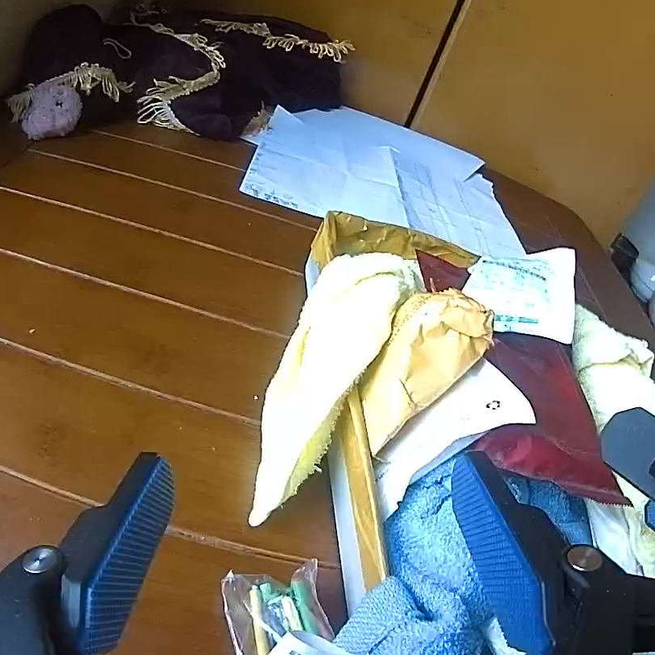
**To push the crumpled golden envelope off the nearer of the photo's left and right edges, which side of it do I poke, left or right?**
left

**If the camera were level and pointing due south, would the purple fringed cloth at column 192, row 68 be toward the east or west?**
east

